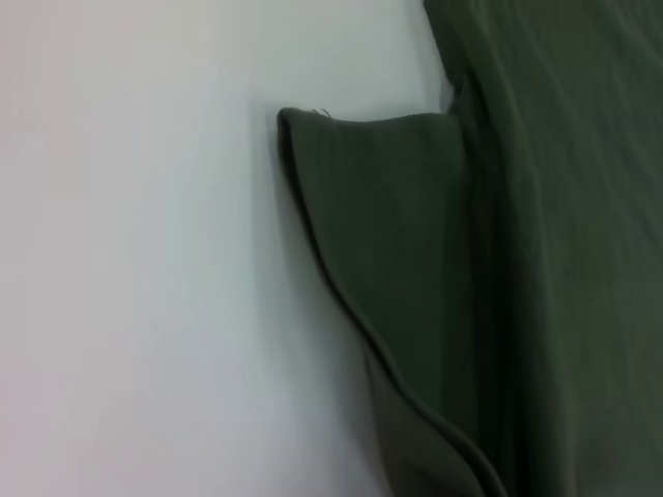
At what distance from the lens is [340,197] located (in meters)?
0.206

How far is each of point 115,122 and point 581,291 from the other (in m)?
0.195

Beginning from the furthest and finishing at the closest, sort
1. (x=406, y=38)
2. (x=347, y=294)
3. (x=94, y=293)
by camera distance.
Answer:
(x=406, y=38) → (x=347, y=294) → (x=94, y=293)

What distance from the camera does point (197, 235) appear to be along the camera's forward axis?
176 millimetres

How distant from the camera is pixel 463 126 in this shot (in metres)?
0.247

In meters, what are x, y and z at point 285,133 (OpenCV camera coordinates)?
(-0.012, -0.039, 0.203)

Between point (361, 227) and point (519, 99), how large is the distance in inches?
4.42

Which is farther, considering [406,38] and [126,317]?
[406,38]

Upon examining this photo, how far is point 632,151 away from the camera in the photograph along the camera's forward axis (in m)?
0.323

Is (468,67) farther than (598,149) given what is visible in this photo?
No

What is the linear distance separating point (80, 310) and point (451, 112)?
0.533 feet

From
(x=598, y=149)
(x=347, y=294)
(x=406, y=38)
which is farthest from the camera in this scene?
(x=598, y=149)

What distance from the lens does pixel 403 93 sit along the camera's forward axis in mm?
241

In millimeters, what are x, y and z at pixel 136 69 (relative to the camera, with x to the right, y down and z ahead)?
(-52, -51, 178)

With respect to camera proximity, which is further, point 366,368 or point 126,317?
point 366,368

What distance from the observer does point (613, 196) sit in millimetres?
300

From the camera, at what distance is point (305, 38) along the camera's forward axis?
0.717 ft

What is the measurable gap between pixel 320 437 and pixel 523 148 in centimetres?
13.9

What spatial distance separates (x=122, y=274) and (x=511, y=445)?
0.141 meters

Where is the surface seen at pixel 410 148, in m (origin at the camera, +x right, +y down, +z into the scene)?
(0.031, -0.038, 0.230)

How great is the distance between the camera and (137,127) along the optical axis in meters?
0.173

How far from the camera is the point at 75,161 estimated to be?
6.35 inches

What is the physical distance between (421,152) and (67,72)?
12.2 centimetres
